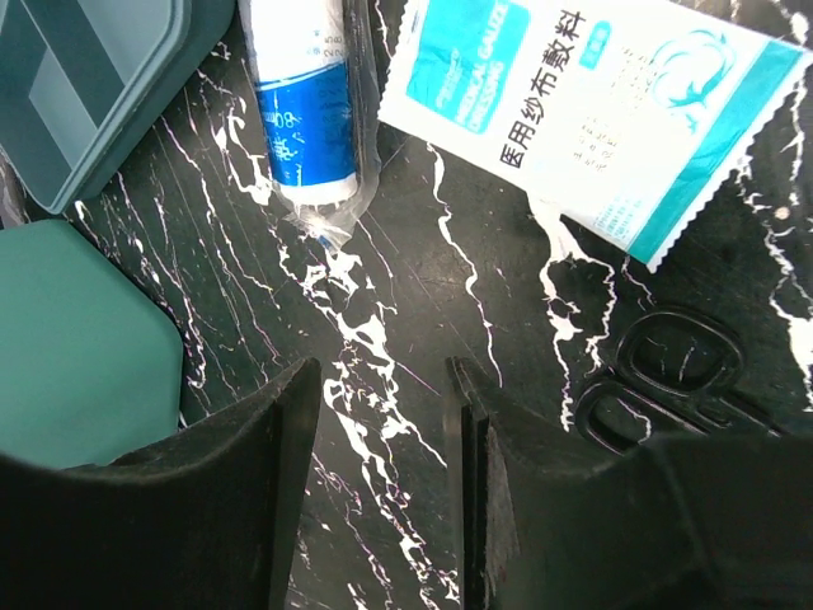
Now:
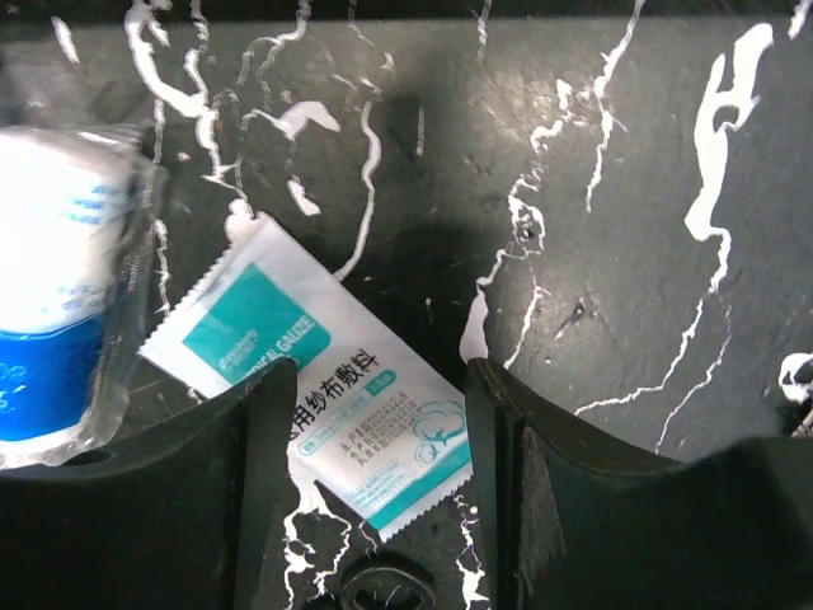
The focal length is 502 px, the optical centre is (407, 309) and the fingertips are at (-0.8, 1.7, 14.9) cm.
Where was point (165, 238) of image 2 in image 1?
out of view
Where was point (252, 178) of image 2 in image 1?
out of view
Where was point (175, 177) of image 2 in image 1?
out of view
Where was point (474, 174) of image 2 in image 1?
out of view
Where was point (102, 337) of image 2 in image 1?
[350, 97]
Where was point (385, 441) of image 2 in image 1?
[621, 128]
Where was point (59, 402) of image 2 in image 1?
[325, 150]
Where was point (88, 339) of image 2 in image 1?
[336, 89]
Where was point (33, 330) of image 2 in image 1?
[292, 76]
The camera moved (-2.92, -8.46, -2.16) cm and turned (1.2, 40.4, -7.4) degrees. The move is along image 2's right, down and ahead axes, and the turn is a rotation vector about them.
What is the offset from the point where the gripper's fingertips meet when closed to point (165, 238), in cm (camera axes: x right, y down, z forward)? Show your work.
Match in image 1: out of view, so can't triangulate
Depth ≈ 14.1 cm
Right of the camera = (x - centre x) · depth / focal length = (165 - 407) · 14.1 / 502 = -6.8 cm
Down from the camera = (y - centre y) · depth / focal length = (238 - 309) · 14.1 / 502 = -2.0 cm
From the fingertips = (right, down, depth) - fingertips = (-6.8, -2.0, 14.1) - (-0.8, 1.7, 14.9) = (-6.0, -3.7, -0.8) cm
Between the fingers? no
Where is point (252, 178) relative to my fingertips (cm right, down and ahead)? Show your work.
Match in image 1: out of view, so can't triangulate
Depth ≈ 13.4 cm
Right of the camera = (x - centre x) · depth / focal length = (252 - 407) · 13.4 / 502 = -4.1 cm
Down from the camera = (y - centre y) · depth / focal length = (178 - 309) · 13.4 / 502 = -3.5 cm
From the fingertips = (right, down, depth) - fingertips = (-4.1, -3.5, 13.4) - (-0.8, 1.7, 14.9) = (-3.3, -5.2, -1.5) cm
Between the fingers? no
